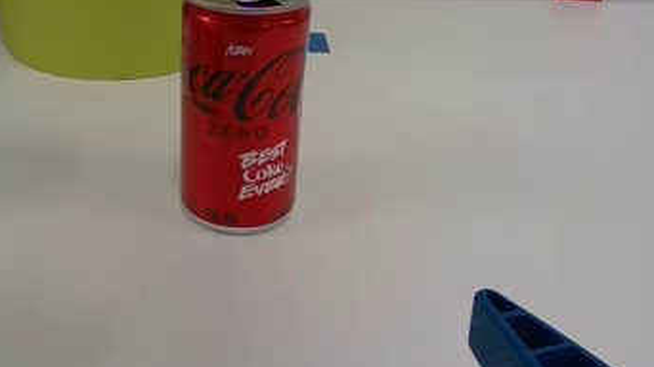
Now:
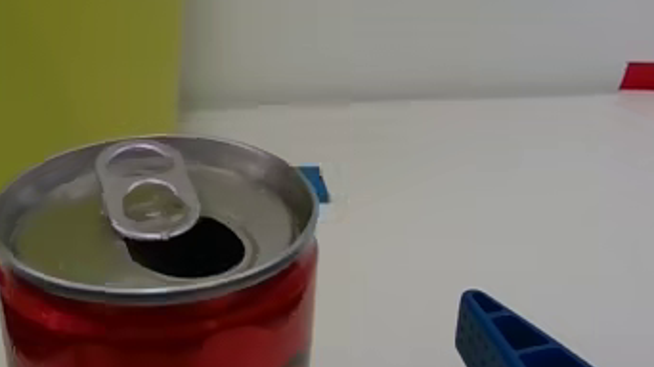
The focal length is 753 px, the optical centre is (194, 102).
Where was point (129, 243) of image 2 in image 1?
[237, 2]
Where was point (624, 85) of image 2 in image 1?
out of view
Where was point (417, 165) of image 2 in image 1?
[391, 34]
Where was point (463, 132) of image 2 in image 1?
[427, 17]
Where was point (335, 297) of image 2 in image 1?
[326, 96]
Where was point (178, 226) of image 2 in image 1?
out of view
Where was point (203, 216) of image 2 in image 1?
out of view
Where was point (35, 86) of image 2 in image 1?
out of view
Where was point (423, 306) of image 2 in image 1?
[378, 103]
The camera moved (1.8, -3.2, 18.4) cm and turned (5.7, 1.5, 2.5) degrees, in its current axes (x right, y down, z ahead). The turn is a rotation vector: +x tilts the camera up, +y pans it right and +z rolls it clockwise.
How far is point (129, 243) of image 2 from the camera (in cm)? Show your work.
Match in image 1: (237, 2)
Lens distortion: small
Without the rotation = (237, 2) rotated by (-5.7, -1.5, -2.5) degrees = (214, 76)
Parallax in y = 76 - 243 = -167 px
Pixels from centre = 76 - 102 = -26 px
Depth = (focal length * move down - pixels from centre * move ahead) / parallax = (753 * (-3.2) - (-26) * 18.4) / (-167) = (-2409.6 - (-478.4)) / (-167) = -1931.2 / (-167) = 11.6 cm
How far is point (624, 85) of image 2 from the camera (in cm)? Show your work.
Match in image 1: out of view, so can't triangulate
Estimated depth: about 46.2 cm
